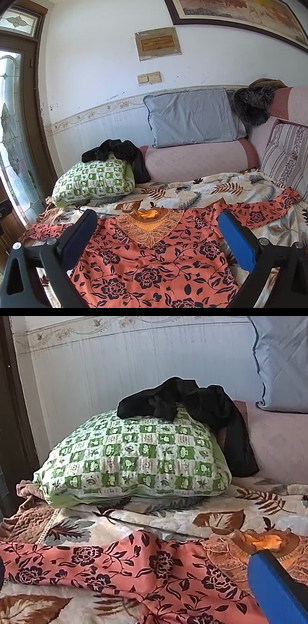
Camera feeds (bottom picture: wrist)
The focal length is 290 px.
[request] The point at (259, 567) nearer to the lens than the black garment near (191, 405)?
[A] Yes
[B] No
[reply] A
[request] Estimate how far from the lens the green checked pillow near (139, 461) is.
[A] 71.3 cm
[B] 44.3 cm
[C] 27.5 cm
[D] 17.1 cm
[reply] A
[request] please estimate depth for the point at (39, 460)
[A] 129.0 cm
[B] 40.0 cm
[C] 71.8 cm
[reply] A
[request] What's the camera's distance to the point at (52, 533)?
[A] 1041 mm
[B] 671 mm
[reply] B
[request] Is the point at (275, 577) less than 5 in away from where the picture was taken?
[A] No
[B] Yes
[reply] B
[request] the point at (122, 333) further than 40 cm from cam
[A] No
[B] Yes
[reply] B
